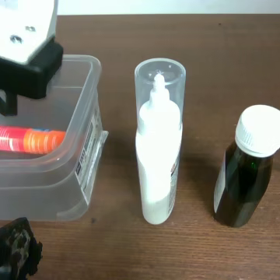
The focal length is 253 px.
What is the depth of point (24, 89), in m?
0.160
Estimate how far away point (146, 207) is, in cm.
21.1
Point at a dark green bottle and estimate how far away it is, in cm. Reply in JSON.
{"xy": [247, 178], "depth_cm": 17.7}
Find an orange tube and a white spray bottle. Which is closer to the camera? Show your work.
Orange tube: at (15, 140), depth ≈ 26.3 cm
White spray bottle: at (159, 168), depth ≈ 16.9 cm
Compare the depths: 16.9 < 26.3
Closer to the camera: white spray bottle
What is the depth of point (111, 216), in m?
0.235
